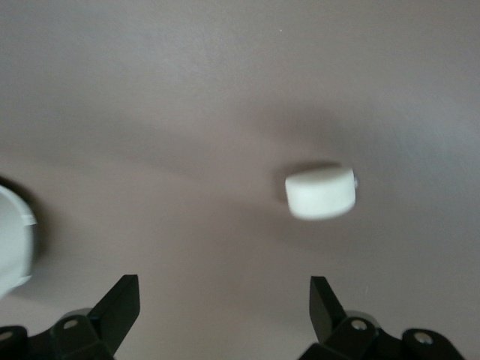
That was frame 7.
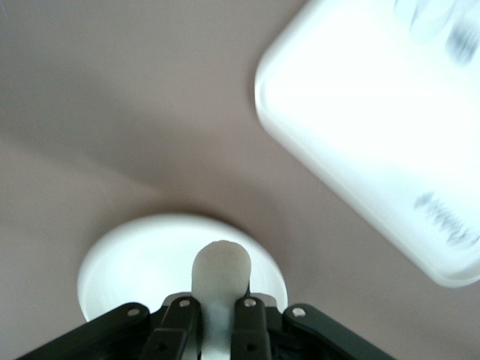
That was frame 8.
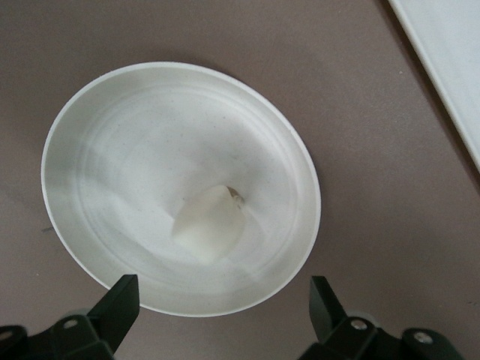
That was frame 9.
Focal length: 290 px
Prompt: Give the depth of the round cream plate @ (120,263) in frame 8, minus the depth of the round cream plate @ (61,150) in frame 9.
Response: 75 mm

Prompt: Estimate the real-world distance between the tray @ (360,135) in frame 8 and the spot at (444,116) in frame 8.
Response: 67 mm

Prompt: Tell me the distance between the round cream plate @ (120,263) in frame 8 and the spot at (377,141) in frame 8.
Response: 253 mm

